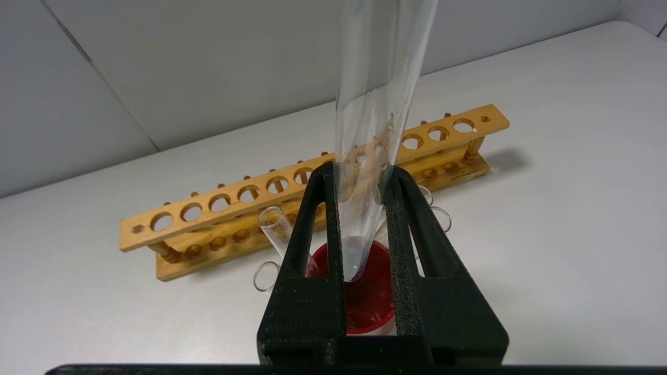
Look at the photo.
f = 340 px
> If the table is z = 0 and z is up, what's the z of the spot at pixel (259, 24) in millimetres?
about 146 millimetres
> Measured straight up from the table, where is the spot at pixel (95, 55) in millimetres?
about 160 millimetres
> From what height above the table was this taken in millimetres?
about 356 millimetres
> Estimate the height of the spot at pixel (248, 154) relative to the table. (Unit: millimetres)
about 0 millimetres
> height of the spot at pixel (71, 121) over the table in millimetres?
about 86 millimetres
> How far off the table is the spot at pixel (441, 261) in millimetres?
about 273 millimetres
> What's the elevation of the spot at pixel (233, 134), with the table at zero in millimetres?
about 0 millimetres
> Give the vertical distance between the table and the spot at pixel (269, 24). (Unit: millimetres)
about 143 millimetres
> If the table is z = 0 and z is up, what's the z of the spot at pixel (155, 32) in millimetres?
about 169 millimetres
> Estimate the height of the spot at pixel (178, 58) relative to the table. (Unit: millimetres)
about 131 millimetres
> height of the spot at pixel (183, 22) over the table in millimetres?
about 173 millimetres
